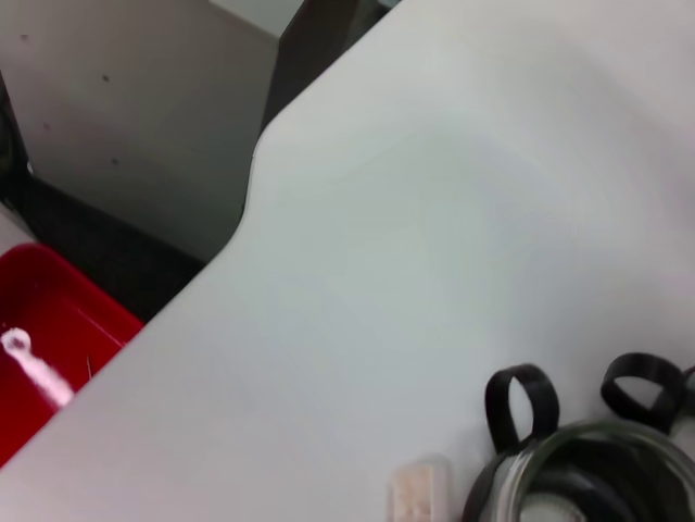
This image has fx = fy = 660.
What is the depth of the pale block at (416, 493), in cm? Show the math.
Physical size: about 1.8 cm
Edges: (391, 493), (446, 493)
Size in the image = 446 - 391 = 55 px
Distance = focal length * physical size / size in the image = 660 * 1.8 / 55 = 21.6 cm
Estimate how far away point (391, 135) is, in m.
0.279
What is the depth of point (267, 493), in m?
0.210
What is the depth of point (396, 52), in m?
0.299
